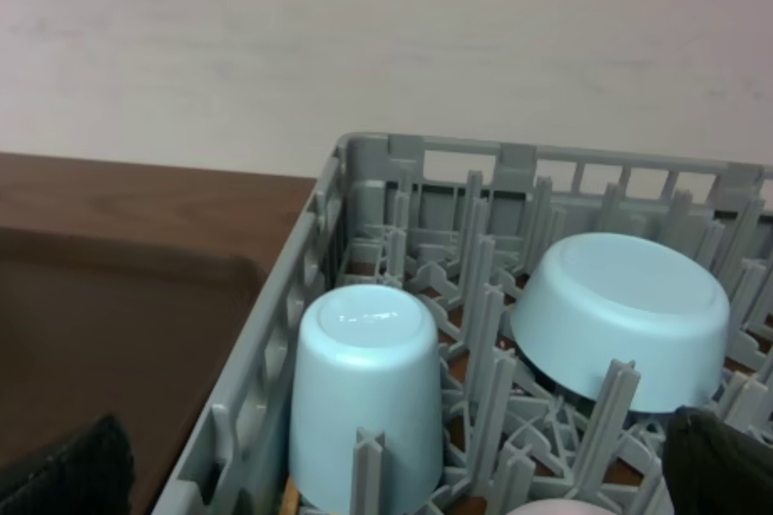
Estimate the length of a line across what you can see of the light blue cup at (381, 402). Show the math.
Real size ≈ 6.4 cm
Opposite edges: (291, 402), (440, 402)
Apparent size = 440 - 291 = 149 px
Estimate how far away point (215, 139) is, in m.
0.616
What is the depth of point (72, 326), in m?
0.373
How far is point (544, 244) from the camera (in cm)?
45.9
